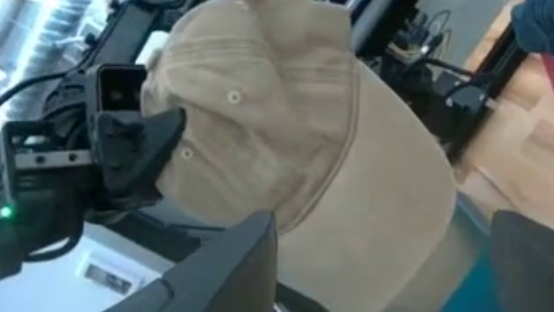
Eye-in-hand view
point column 96, row 288 depth estimate (cm)	531.3
point column 188, row 151 depth estimate (cm)	34.0
point column 50, row 204 depth estimate (cm)	36.9
